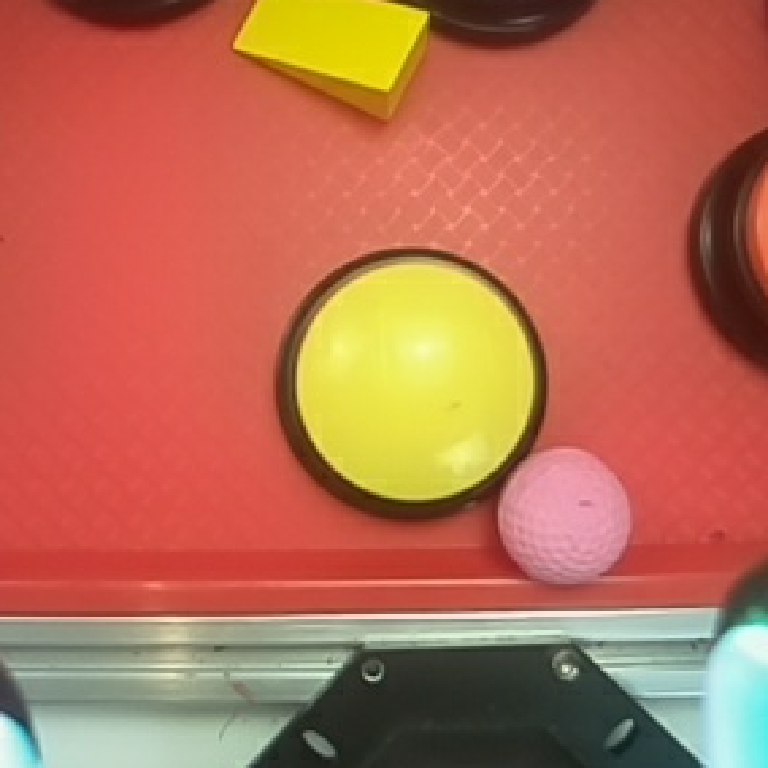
Q: Should the robot plan a wider path for the pink ball than for the yellow button at (412, 379)?
A: no
Q: Would a negative result for the width of the yellow button at (412, 379) minus the width of the pink ball indicate a calculation mistake?
A: yes
Q: Going by the picture, should the pink ball be shifted left or right to make it more off-centre?
A: right
Q: From the viewpoint of someone facing the lens, which side is the yellow button at (412, 379) on when compared to the pink ball, right or left?
A: right
